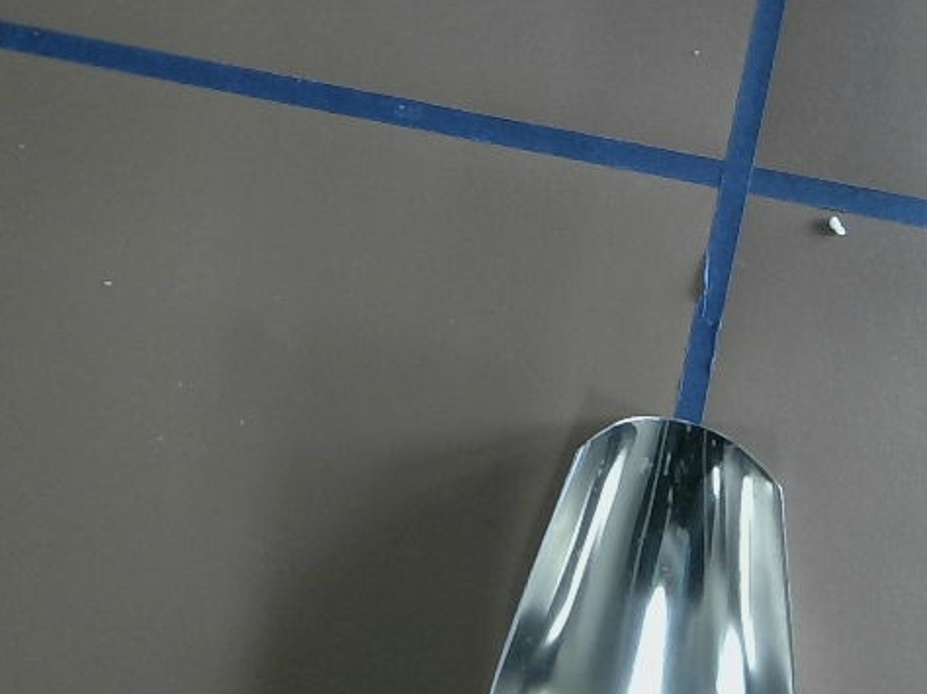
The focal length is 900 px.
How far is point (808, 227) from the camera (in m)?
0.323
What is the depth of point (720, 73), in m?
0.325
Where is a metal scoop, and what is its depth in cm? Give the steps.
Pixel: (648, 646)
Edge pixels: (527, 585), (787, 585)
Size in pixels = 787 - 527 = 260 px
Actual size: about 8.8 cm
Distance from the camera = focal length * actual size / size in pixels = 900 * 8.8 / 260 = 30.5 cm
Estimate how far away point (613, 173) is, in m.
0.324
